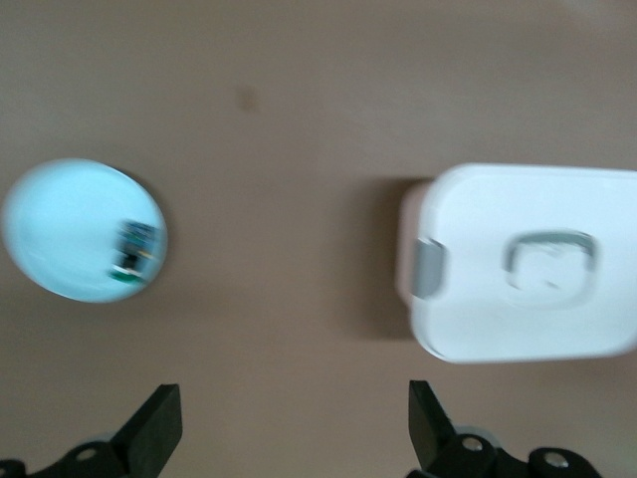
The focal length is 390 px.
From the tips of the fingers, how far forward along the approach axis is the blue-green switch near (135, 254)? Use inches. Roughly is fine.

roughly 13 inches

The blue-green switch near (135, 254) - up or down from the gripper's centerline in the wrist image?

up

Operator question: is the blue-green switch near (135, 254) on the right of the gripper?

no

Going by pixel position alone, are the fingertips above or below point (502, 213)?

below

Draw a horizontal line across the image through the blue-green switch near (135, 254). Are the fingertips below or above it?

below

